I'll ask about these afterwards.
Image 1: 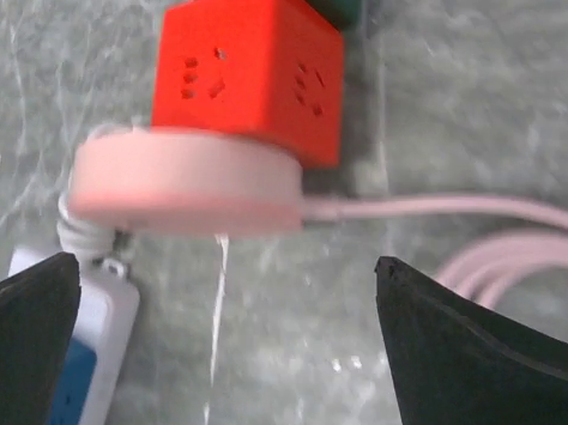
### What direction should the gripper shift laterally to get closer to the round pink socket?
Left

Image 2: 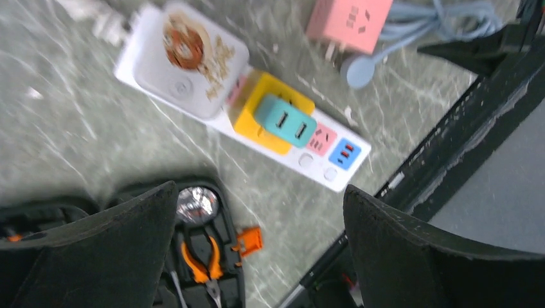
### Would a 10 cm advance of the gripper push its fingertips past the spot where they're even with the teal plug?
Yep

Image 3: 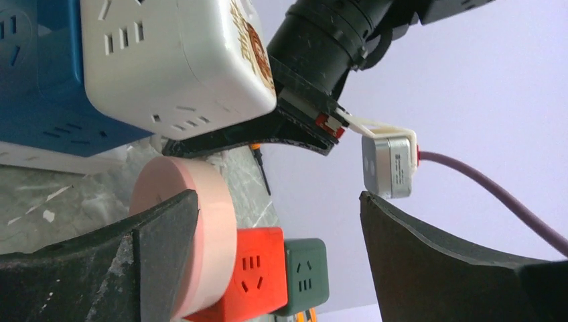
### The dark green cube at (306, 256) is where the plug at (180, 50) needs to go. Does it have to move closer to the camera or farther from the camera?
Farther

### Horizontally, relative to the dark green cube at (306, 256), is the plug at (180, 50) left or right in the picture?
Left

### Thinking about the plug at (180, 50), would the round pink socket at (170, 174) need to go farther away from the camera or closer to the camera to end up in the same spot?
Closer

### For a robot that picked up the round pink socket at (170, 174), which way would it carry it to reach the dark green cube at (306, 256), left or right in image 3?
Right

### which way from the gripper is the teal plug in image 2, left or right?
Right

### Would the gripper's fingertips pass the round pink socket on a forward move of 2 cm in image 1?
Nope

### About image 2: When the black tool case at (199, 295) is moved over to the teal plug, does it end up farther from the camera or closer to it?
Closer

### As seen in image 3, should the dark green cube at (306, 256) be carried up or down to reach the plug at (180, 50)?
Up

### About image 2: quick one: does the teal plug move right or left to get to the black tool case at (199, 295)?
Left

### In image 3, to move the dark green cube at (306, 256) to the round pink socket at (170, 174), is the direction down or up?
Up

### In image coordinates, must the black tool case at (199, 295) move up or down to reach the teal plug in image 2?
Up

